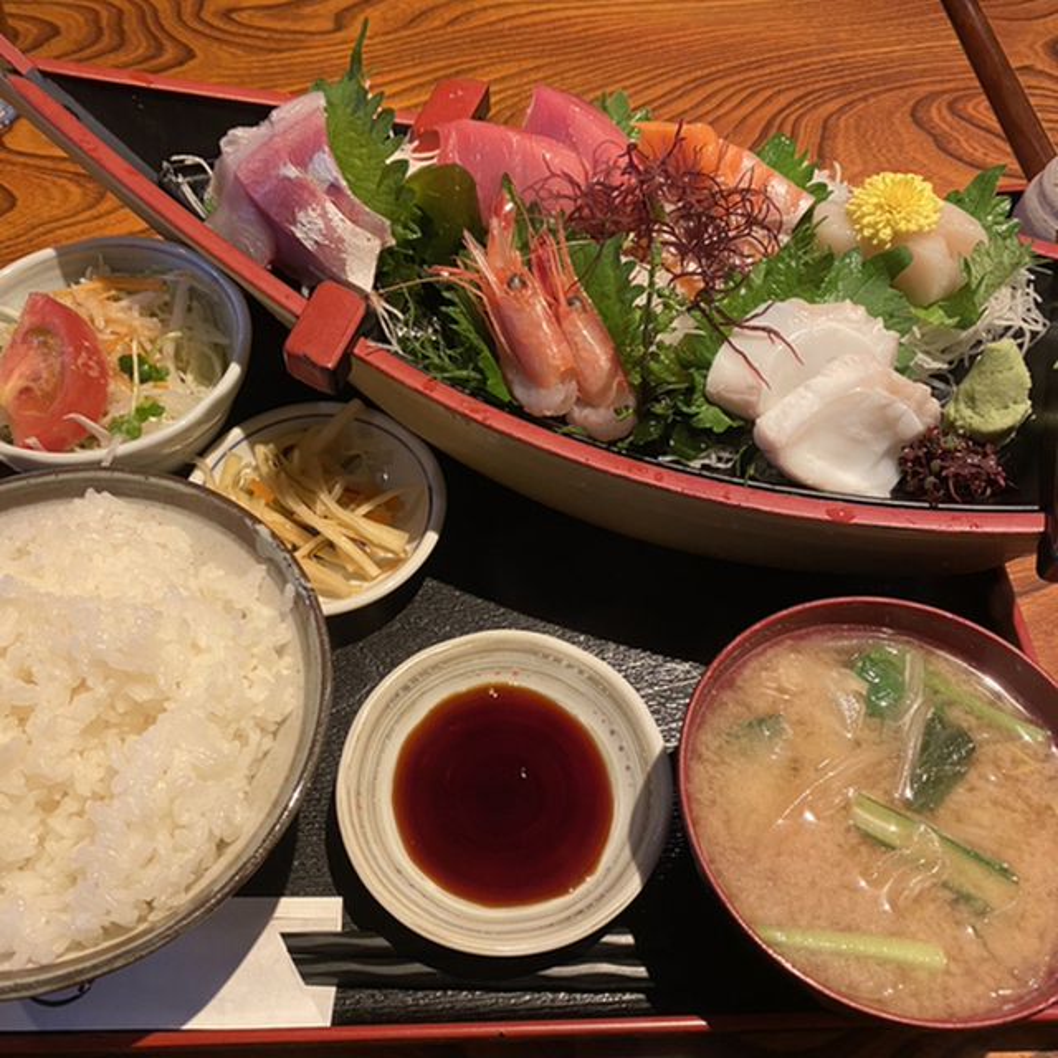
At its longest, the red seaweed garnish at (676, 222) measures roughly 10cm.
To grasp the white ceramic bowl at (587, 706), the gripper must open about 10cm.
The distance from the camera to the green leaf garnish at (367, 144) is 38cm.
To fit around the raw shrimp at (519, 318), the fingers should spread 2cm.
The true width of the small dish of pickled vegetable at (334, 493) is 8cm.
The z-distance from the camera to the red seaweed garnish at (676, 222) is 38cm.
